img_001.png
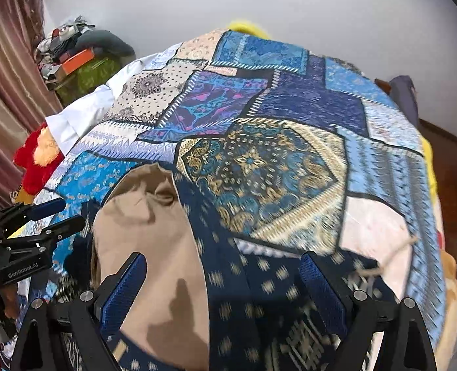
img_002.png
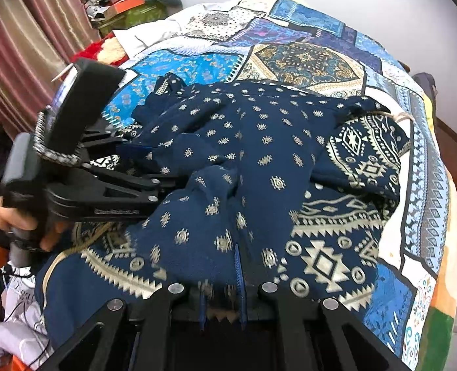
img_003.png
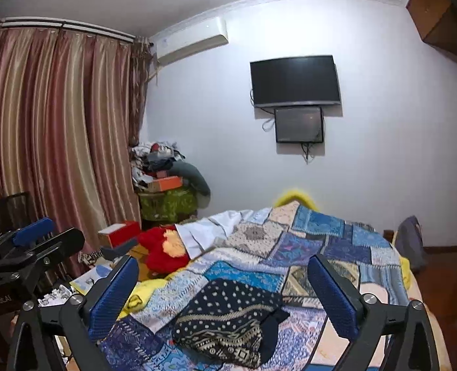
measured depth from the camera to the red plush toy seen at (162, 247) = 76.0 cm
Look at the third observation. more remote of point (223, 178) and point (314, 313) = point (223, 178)
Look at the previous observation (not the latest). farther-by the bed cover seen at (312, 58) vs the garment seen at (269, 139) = 11.9 cm
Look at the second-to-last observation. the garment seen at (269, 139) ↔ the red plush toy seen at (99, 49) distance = 70.3 cm
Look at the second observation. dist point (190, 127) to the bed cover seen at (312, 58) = 28.2 cm
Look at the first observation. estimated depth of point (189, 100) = 43.6 cm
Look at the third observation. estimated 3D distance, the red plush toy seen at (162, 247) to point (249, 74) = 165.4 cm
